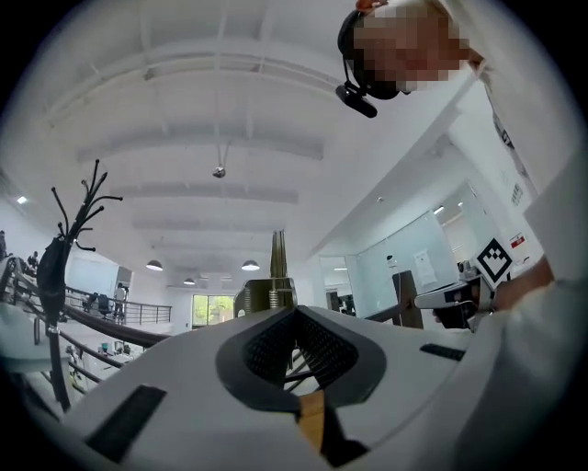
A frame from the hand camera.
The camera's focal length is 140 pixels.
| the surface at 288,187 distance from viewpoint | 3.34 m |
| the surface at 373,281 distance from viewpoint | 3.50 m |
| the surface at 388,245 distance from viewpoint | 3.13 m |
